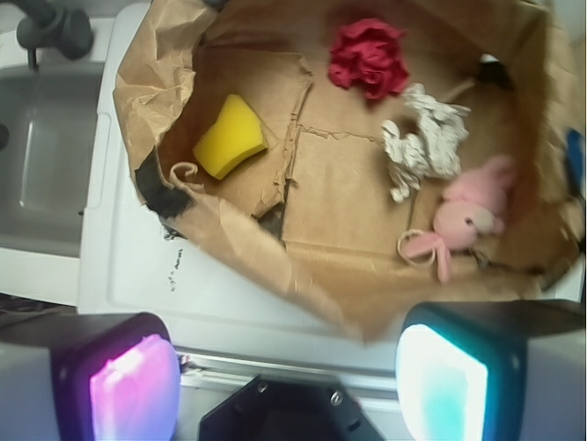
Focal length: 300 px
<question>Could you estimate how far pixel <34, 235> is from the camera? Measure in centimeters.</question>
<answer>Depth: 28.5 centimeters.</answer>
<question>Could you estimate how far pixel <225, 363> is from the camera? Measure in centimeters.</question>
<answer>Depth: 25.1 centimeters.</answer>
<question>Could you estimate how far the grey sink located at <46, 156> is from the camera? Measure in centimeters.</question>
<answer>Depth: 29.9 centimeters.</answer>
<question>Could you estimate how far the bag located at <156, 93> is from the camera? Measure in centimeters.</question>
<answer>Depth: 14.8 centimeters.</answer>
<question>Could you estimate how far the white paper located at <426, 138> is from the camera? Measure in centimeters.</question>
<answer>Depth: 20.0 centimeters.</answer>
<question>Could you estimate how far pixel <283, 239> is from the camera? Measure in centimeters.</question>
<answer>Depth: 24.2 centimeters.</answer>
